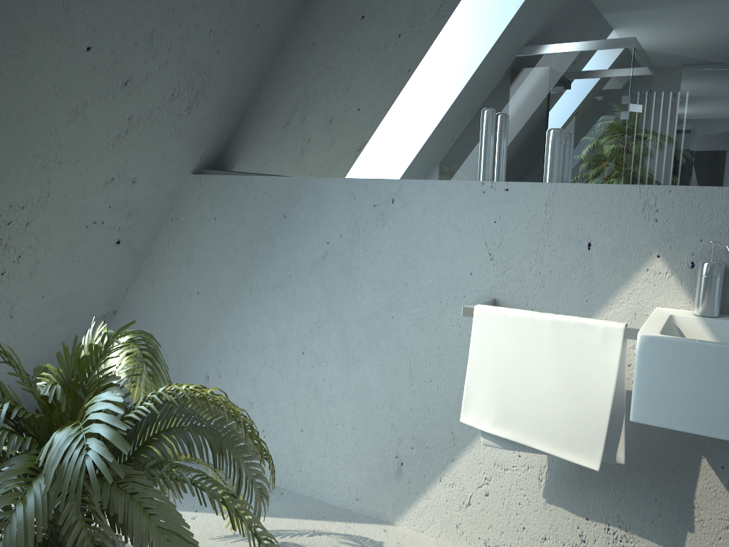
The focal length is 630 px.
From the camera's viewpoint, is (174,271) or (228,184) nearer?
(228,184)

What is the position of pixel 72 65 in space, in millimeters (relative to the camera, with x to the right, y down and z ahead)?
(-856, -611, 1853)

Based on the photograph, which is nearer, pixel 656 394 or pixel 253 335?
pixel 656 394

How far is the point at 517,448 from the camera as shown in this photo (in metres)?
1.82

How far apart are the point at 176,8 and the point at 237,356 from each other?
131 cm

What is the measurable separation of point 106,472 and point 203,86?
5.10 feet

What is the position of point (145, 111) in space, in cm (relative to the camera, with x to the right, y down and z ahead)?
(-75, -56, 218)

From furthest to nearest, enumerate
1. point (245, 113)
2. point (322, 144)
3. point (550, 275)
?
point (245, 113), point (322, 144), point (550, 275)

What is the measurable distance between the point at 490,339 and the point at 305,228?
86cm

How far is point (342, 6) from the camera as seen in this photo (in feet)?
7.49

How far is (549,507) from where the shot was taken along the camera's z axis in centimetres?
197

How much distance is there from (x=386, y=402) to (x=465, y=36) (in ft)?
4.14

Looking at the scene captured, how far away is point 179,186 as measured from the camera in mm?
2594

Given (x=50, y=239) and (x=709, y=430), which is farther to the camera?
(x=50, y=239)

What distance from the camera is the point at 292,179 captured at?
233cm

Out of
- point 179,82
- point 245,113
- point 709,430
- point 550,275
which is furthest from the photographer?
point 245,113

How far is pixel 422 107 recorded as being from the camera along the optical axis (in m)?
2.17

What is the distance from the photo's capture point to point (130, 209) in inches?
97.6

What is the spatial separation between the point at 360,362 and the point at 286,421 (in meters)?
0.44

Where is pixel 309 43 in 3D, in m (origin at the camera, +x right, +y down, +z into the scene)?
(-0.21, -0.87, 2.37)

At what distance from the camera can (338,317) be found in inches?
90.3

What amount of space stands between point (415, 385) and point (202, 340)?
0.99 metres

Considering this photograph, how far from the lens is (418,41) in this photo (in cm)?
215
